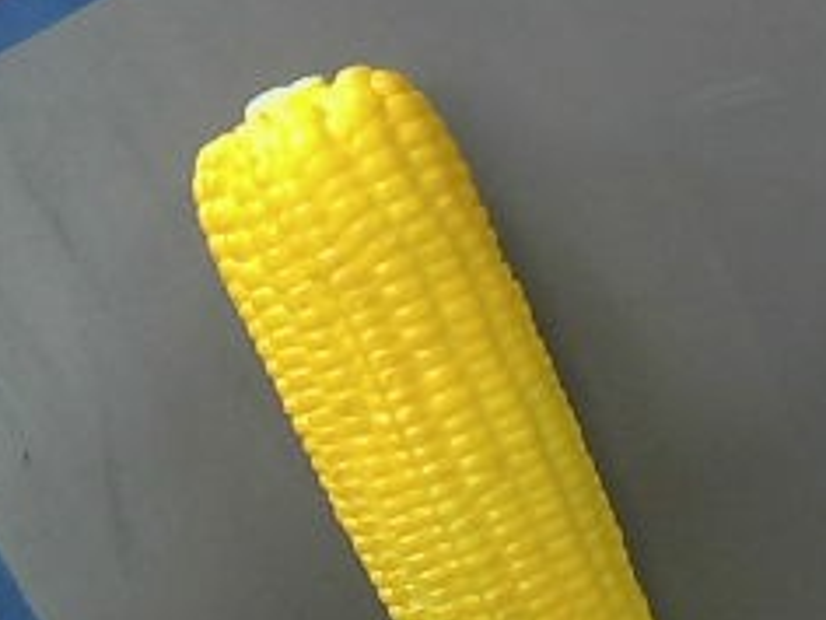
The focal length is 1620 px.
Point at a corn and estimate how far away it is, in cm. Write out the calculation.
Position in the image: (456, 506)
Edges: (365, 566), (594, 461)
Size in the image = √((594 − 365)² + (566 − 461)²) = 252 px
Physical size ≈ 4.8 cm
Depth = focal length × physical size ÷ size in the image = 1620 × 4.8 ÷ 252 = 30.9 cm
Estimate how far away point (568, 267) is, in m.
0.336
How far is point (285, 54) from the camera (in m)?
0.329
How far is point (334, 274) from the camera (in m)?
0.290
